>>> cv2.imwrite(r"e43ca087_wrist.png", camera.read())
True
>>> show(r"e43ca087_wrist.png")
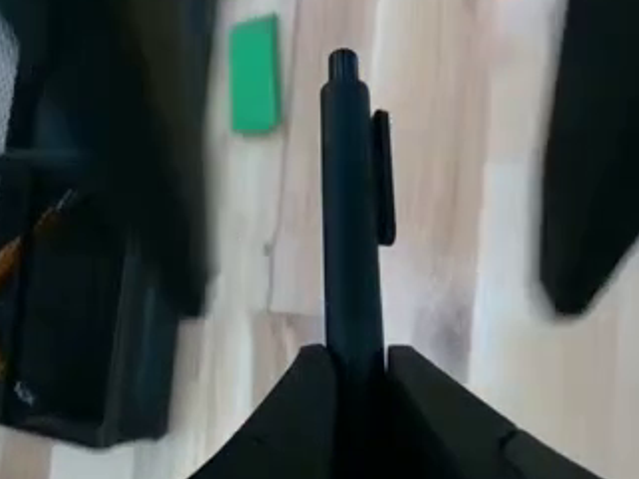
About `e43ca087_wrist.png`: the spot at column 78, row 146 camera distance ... 0.068 m.
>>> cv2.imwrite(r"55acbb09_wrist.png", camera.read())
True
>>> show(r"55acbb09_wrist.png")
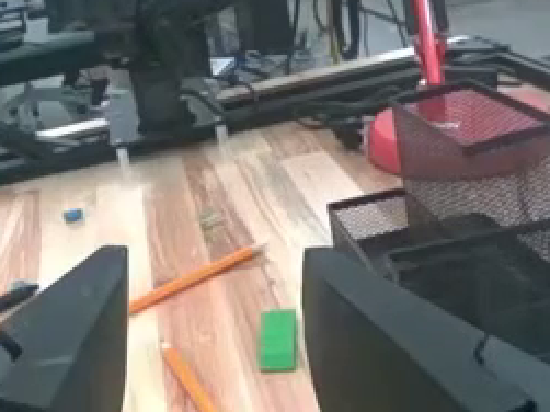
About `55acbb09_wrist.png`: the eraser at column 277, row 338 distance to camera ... 0.423 m.
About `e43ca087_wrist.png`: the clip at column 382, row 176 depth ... 0.118 m.
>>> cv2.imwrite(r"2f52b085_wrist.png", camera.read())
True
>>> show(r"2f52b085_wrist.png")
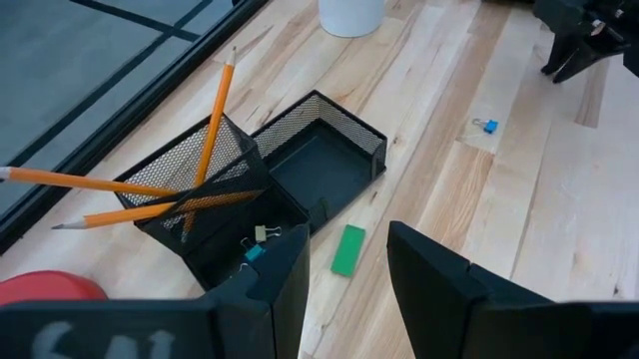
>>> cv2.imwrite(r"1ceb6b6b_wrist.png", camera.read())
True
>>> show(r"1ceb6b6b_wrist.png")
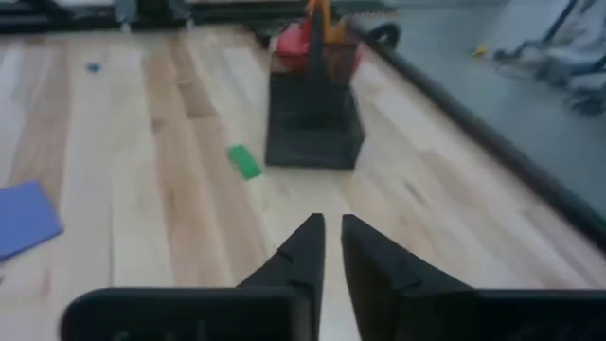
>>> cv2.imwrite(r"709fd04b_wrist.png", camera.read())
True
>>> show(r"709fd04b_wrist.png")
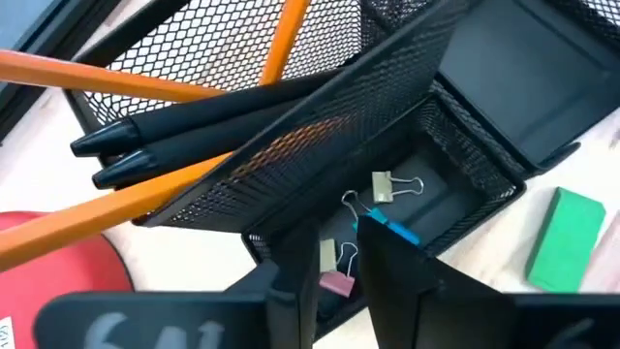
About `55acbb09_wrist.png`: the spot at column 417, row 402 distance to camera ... 0.075 m.
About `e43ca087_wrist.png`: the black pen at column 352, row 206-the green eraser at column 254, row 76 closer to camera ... The black pen.
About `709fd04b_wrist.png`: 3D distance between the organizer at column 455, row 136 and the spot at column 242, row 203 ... 0.094 m.
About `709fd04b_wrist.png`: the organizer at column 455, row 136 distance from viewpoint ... 0.134 m.
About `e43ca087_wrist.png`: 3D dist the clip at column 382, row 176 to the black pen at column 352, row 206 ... 0.010 m.
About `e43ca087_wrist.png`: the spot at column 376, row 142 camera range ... 0.121 m.
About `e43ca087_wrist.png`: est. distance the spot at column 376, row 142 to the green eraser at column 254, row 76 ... 0.147 m.
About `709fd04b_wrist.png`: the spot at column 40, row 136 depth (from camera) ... 0.210 m.
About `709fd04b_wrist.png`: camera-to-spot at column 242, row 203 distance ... 0.100 m.
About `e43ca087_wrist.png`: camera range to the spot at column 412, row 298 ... 0.225 m.
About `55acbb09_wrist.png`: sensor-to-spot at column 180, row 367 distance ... 0.407 m.
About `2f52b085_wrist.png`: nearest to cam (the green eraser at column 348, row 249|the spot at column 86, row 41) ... The green eraser at column 348, row 249.
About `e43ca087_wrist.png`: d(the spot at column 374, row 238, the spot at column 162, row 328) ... 0.160 m.
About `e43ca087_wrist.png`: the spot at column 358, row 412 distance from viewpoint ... 0.095 m.
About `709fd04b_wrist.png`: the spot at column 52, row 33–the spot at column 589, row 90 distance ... 0.322 m.
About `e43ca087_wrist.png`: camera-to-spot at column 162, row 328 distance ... 0.251 m.
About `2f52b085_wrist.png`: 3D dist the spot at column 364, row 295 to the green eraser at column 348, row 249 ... 0.042 m.
